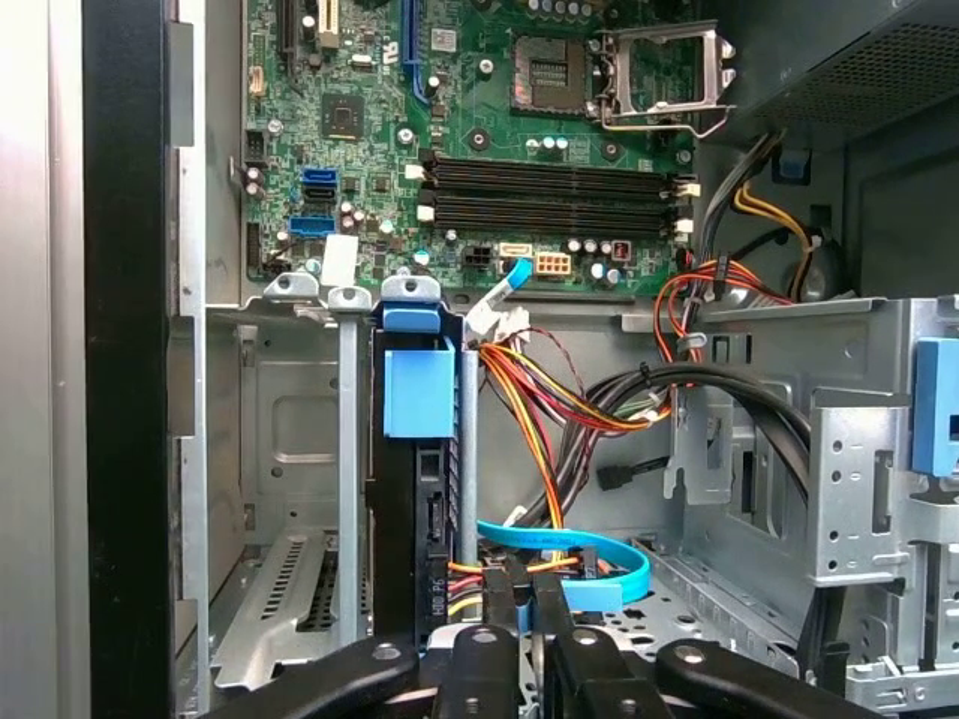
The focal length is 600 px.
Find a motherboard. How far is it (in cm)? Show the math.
Position in the image: (424, 134)
Endpoints: (244, 149), (693, 149)
Span in the image = 693 − 244 = 449 px
True span ≈ 24.1 cm
Depth = focal length × true span / span in the image = 600 × 24.1 / 449 = 32.2 cm
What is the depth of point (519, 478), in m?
0.34
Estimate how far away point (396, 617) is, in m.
0.18
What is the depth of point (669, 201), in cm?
33.0
